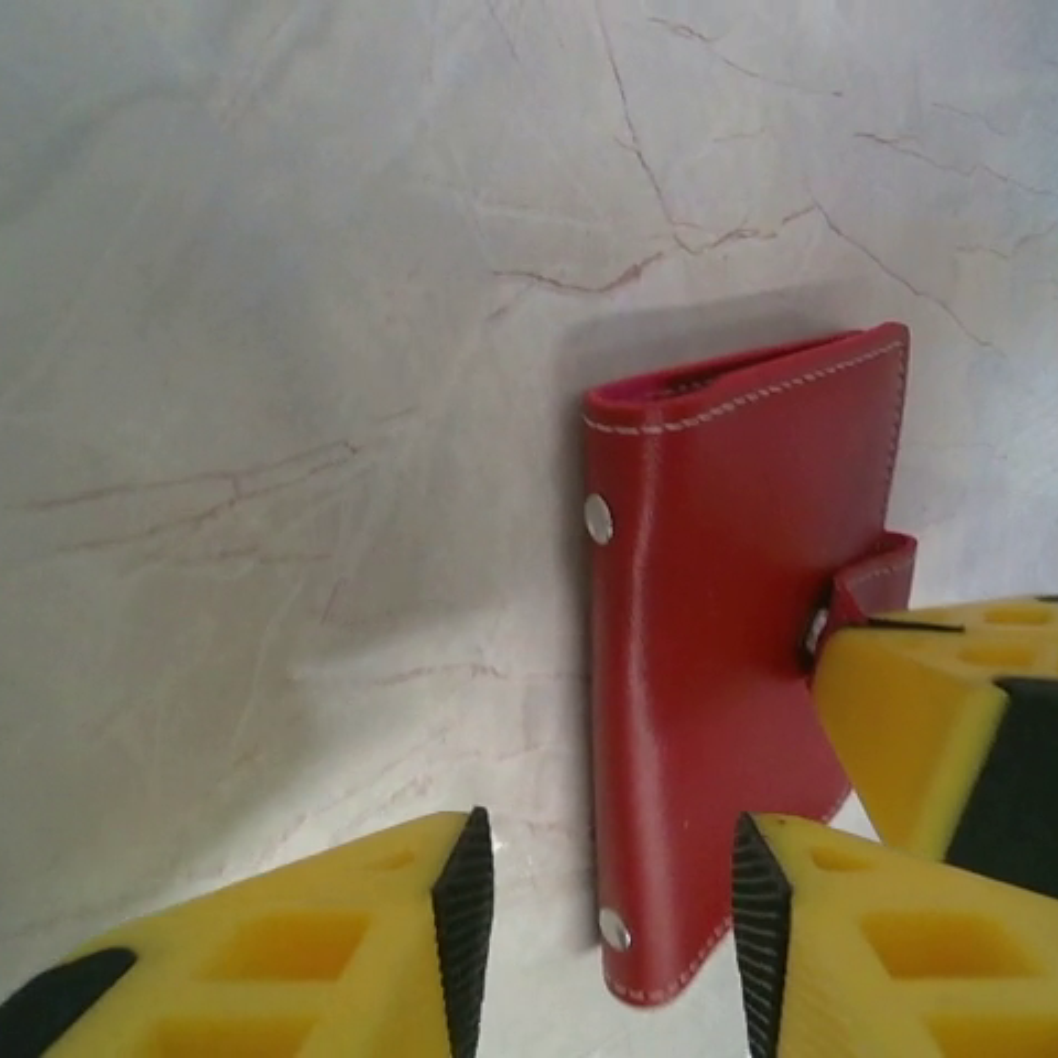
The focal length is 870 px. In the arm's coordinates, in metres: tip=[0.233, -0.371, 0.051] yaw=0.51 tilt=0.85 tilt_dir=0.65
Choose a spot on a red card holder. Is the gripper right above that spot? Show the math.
Red card holder: pixel (739, 472)
Going straight down, the gripper lands at: (428, 745)
Gap right in the image ≈ 0.046 m
Gap up in the image ≈ 0.029 m
Image right, in the arm's axes = (cos(yaw), sin(yaw)) = (cos(0.51), sin(0.51)) = (0.873, 0.488)
Image up, in the arm's axes = (-sin(yaw), cos(yaw)) = (-0.488, 0.873)
Move = gap right * image right + gap up * image up = 0.046 * (0.873, 0.488) + 0.029 * (-0.488, 0.873) = (0.026, 0.048) m
Target = tip + move = (0.233, -0.371) + (0.026, 0.048) = (0.259, -0.323) m
Length of the move = sqrt(0.026^2 + 0.048^2) = 0.055 m
Lined up (within 0.02 m)? 0.055 >= 0.02, so no
